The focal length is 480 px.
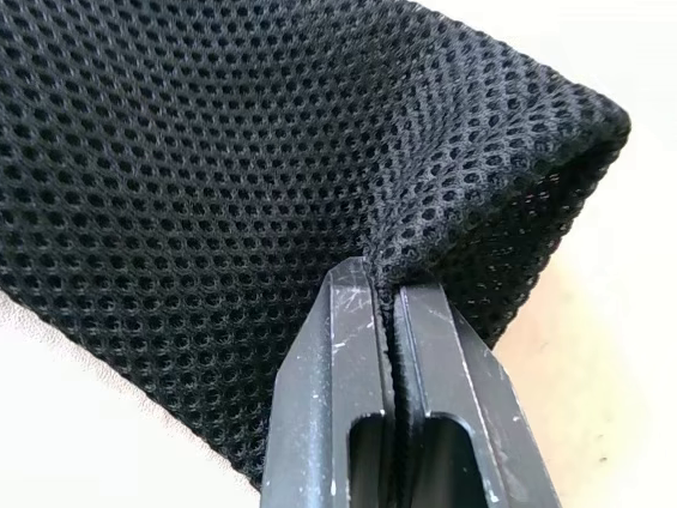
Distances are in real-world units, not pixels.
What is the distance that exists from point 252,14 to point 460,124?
5.9 centimetres

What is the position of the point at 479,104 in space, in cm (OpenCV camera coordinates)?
(2.5, -2.7, 8.5)

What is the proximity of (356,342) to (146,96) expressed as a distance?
0.230 feet

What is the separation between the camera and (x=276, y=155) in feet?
0.348

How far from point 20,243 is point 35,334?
0.028m

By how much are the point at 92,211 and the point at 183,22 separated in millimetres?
51

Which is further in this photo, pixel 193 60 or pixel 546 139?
pixel 193 60

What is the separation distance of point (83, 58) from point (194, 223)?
39mm

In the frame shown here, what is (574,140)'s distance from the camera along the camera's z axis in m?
0.075

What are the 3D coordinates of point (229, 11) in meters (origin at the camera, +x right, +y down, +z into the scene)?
(-0.026, -0.057, 0.110)

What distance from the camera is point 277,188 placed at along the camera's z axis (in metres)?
0.104

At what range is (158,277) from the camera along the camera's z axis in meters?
0.088

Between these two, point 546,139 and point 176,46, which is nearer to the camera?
point 546,139

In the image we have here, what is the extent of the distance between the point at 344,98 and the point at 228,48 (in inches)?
1.16

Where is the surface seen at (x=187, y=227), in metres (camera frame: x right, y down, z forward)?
(-0.030, -0.005, 0.094)

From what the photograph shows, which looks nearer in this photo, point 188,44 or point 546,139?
point 546,139

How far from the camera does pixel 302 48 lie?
0.110 m

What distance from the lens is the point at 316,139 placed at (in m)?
0.108

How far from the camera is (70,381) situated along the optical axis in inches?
3.85

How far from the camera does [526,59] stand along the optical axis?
0.087 m

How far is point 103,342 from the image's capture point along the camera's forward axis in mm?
82
